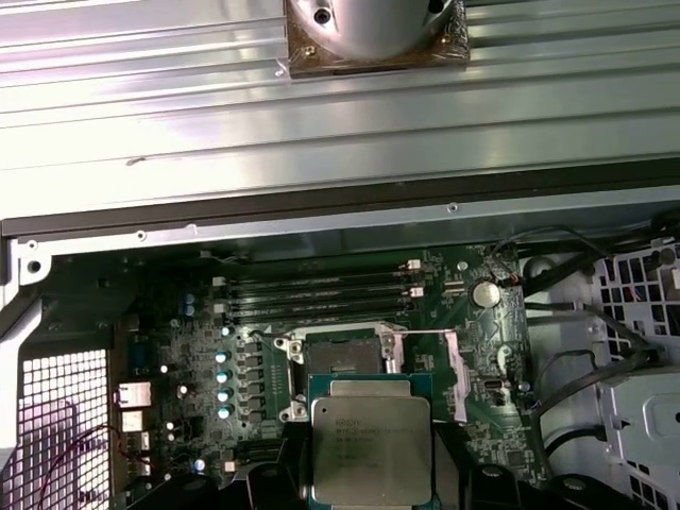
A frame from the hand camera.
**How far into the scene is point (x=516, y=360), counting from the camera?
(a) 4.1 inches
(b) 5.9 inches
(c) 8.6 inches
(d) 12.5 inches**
(d)

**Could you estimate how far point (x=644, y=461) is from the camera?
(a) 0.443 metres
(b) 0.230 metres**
(b)

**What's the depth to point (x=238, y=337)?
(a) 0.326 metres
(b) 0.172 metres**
(a)

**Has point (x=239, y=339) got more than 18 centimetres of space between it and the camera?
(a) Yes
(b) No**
(a)

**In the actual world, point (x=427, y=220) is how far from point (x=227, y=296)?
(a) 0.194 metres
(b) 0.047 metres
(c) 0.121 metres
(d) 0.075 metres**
(a)

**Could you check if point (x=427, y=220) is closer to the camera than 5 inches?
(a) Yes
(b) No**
(b)

